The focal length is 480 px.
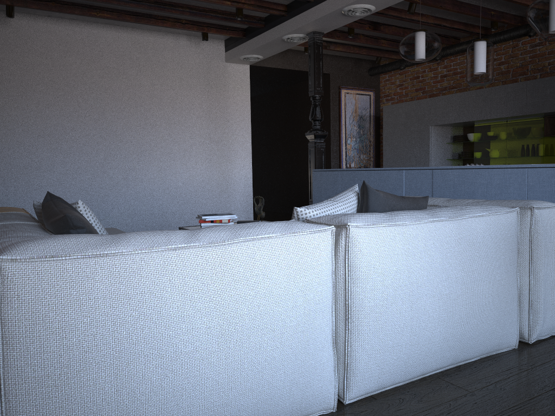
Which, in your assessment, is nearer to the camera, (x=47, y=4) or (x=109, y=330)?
(x=109, y=330)

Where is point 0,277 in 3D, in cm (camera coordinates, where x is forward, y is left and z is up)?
(112, 65, -15)

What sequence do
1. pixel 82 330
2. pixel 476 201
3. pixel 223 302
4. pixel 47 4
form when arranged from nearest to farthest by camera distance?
pixel 82 330 < pixel 223 302 < pixel 476 201 < pixel 47 4

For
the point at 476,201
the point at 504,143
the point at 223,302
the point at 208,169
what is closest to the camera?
the point at 223,302

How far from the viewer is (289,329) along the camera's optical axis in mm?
1504

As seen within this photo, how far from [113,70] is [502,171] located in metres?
4.89

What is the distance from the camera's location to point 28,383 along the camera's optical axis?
1.15 metres

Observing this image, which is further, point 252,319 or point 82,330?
point 252,319

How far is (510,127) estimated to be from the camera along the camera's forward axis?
6093 mm

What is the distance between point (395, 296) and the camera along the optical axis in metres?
1.74

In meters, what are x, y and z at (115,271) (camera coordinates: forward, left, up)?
(1.26, 0.42, -0.16)

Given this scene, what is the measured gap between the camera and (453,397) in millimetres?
1753

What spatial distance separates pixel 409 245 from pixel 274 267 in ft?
1.94

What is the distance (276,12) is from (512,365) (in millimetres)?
4588

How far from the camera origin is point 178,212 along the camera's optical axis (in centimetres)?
674

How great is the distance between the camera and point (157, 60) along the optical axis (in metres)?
6.47

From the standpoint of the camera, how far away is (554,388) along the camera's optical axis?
1809 millimetres

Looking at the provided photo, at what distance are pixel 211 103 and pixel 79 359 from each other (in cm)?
604

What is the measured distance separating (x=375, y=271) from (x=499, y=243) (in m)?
0.73

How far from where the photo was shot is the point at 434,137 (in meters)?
6.82

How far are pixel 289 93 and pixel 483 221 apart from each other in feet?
24.2

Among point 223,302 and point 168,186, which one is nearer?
point 223,302

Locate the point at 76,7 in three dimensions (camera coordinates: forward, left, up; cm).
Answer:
(531, 222, 225)
